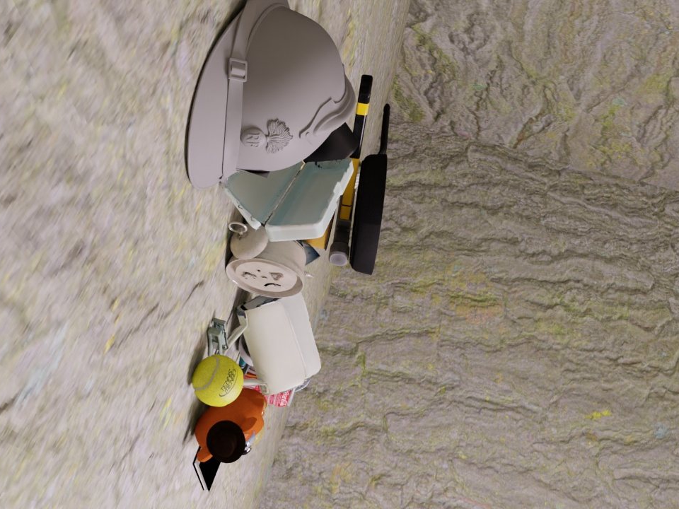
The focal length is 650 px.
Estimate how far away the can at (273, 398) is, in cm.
121.5
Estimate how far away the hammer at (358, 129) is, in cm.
105.7
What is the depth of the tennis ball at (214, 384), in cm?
83.7
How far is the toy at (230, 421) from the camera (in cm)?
95.7
